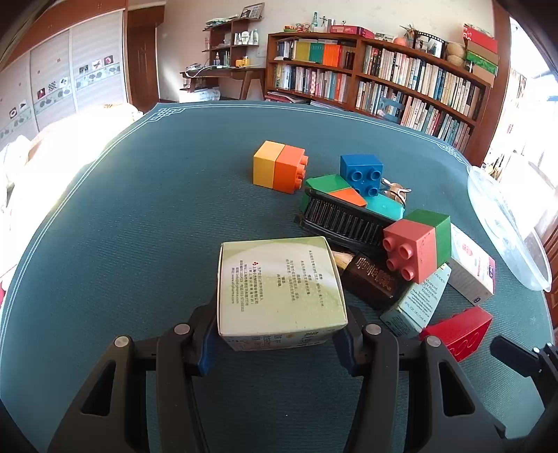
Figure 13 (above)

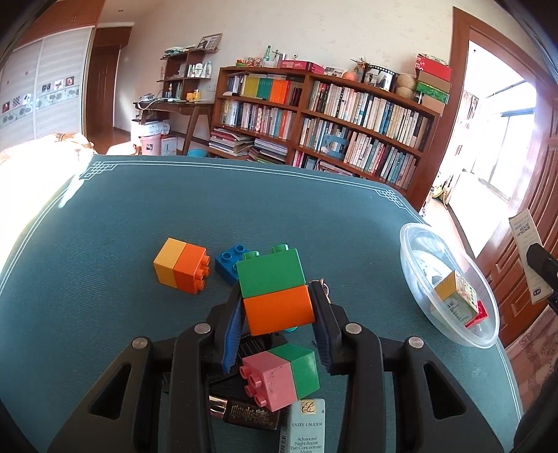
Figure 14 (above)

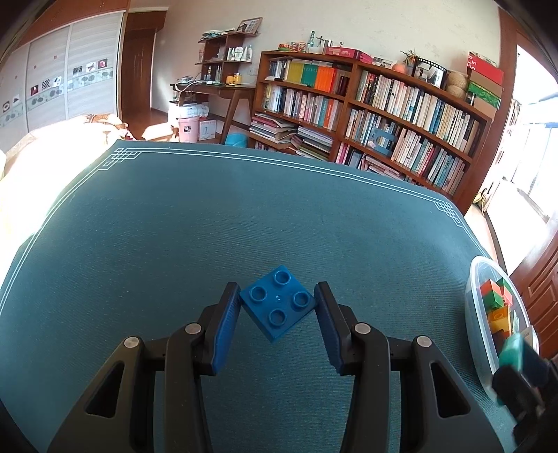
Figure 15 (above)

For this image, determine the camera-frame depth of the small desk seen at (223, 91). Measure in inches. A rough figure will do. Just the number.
53

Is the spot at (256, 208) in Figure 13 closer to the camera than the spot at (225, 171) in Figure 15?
Yes

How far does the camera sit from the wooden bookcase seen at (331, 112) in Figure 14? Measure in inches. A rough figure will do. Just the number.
45

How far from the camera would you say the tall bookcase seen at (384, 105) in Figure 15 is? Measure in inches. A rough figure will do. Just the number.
37

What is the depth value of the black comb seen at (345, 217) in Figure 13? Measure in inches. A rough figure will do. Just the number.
5

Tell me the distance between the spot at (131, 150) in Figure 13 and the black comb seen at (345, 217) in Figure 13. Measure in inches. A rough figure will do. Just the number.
13

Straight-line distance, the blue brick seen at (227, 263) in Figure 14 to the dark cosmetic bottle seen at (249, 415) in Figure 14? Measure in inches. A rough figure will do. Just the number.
5

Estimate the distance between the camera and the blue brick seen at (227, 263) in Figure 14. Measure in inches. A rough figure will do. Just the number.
7

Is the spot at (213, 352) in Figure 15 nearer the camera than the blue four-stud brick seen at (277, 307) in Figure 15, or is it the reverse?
spot at (213, 352) in Figure 15

